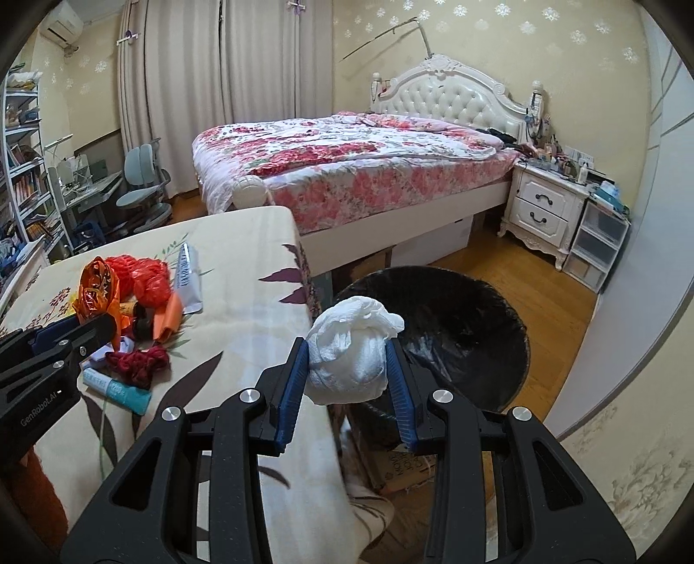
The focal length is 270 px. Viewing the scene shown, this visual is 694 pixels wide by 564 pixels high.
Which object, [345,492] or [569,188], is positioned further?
[569,188]

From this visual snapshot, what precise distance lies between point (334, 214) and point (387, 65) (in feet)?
8.561

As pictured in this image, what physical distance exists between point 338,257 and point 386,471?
727 millimetres

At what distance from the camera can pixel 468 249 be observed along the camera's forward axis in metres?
1.538

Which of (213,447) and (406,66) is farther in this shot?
(406,66)

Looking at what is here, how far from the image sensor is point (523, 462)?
0.044 m

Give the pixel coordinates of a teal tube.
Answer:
(117,390)

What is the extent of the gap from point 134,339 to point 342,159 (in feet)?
2.591

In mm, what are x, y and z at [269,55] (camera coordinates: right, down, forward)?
(-869, -2482, 2089)

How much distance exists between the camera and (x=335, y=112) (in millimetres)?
3007

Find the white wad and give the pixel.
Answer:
(351,351)

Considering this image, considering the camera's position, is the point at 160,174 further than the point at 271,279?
Yes

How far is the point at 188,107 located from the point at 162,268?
2.832 meters

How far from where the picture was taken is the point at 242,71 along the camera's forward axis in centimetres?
205.3

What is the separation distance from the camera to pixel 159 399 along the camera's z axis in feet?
0.545

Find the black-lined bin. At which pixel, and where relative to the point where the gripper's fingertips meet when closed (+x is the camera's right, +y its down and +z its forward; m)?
[476,329], offset (0.211, 0.045, 0.272)

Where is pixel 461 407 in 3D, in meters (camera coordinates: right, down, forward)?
(0.034, 0.038, 0.068)

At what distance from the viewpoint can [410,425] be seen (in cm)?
7.0

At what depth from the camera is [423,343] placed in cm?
42.1

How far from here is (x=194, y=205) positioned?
2297 mm
